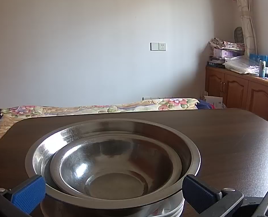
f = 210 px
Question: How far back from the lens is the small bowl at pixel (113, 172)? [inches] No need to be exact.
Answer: 10 in

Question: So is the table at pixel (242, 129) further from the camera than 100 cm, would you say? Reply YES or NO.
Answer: NO

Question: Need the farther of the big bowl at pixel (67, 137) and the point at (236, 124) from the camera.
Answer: the point at (236, 124)

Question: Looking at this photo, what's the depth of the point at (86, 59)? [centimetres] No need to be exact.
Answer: 210 cm

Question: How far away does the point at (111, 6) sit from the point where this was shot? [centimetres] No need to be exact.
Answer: 200 cm

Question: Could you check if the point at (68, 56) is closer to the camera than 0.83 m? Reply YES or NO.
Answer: NO

